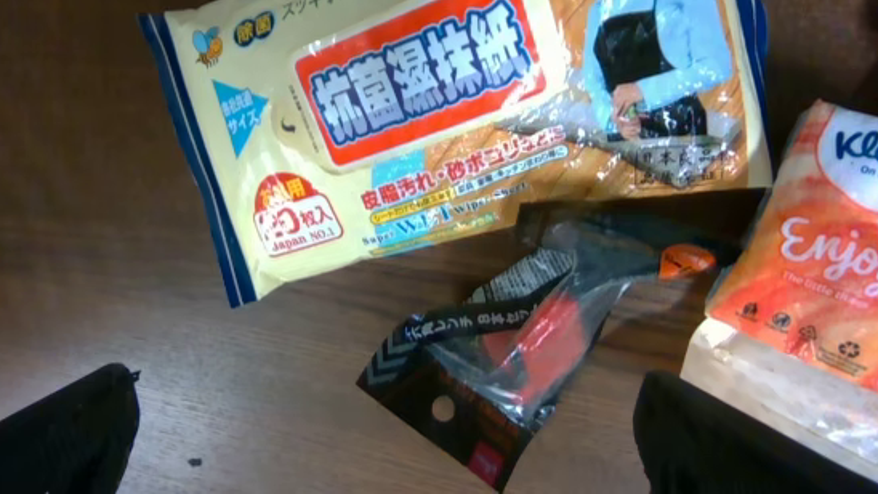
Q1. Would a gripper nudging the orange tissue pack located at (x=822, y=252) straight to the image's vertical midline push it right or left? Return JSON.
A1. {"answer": "left"}

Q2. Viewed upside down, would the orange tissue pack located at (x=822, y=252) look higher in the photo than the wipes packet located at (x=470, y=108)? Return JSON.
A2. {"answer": "yes"}

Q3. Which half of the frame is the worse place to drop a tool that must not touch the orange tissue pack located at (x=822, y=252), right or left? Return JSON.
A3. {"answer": "right"}

